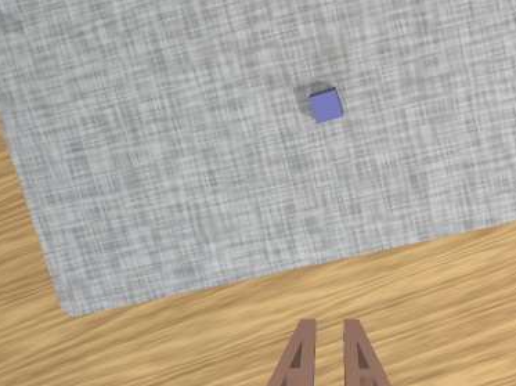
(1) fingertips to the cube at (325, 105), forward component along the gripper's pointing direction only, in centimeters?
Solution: About 26.8cm.
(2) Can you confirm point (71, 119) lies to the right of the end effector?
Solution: No.
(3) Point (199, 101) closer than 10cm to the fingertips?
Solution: No.
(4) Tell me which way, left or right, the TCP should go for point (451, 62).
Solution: Right.
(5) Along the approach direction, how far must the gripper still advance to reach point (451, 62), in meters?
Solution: About 0.287m.
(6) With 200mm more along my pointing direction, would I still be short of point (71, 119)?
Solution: Yes.
